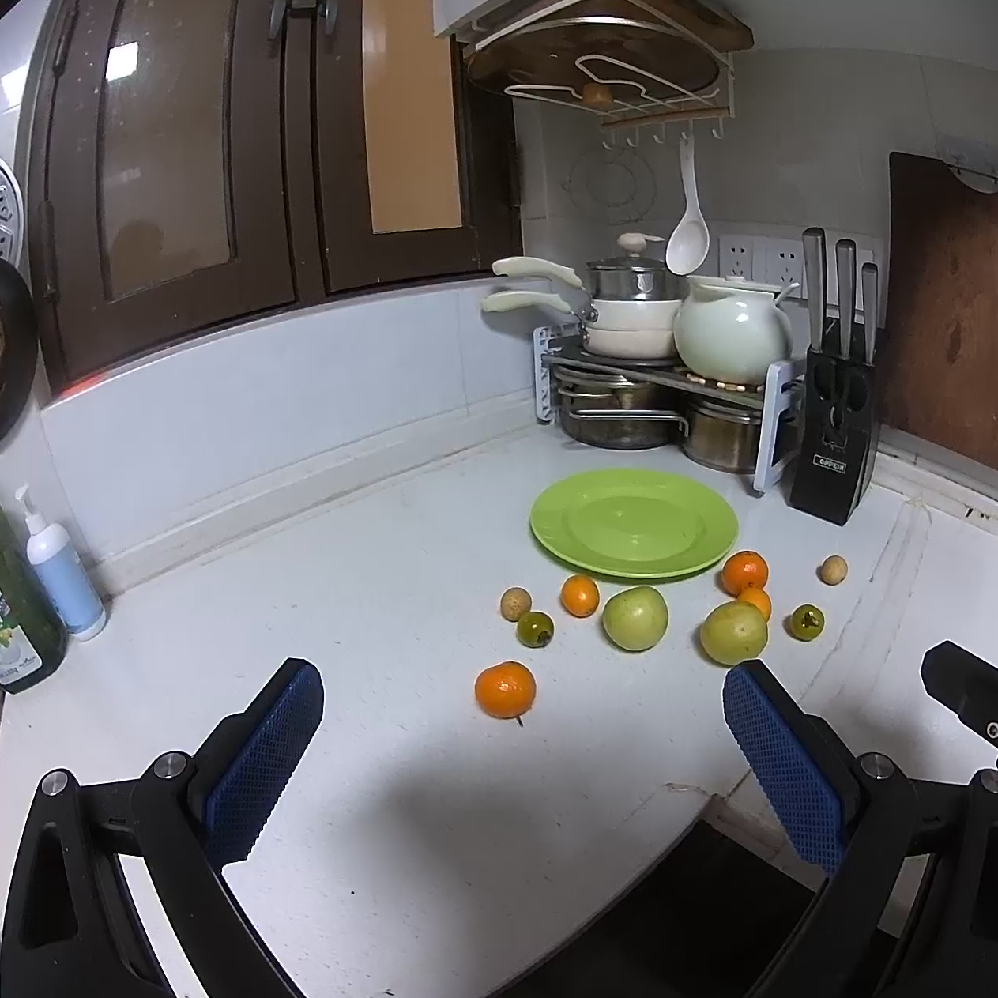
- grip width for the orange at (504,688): 39 mm
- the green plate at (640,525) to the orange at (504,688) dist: 274 mm
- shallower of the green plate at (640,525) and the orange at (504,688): the orange
